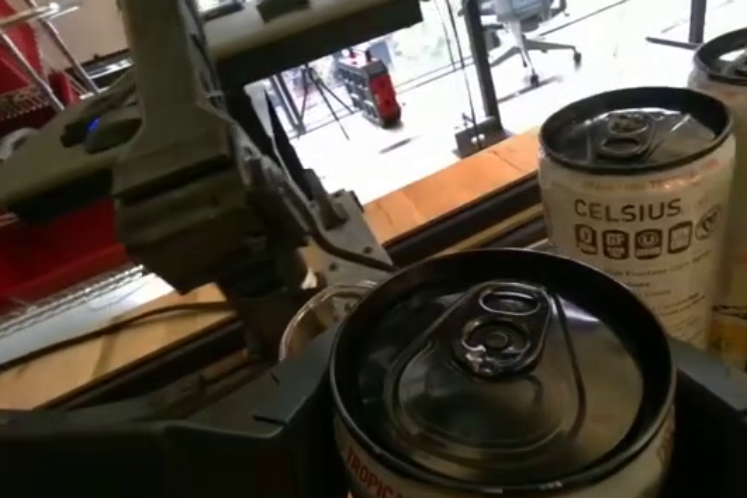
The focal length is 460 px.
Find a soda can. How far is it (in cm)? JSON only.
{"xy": [504, 387], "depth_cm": 6.8}
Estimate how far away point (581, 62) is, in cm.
292.0
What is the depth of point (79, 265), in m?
1.70
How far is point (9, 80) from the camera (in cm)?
143.4
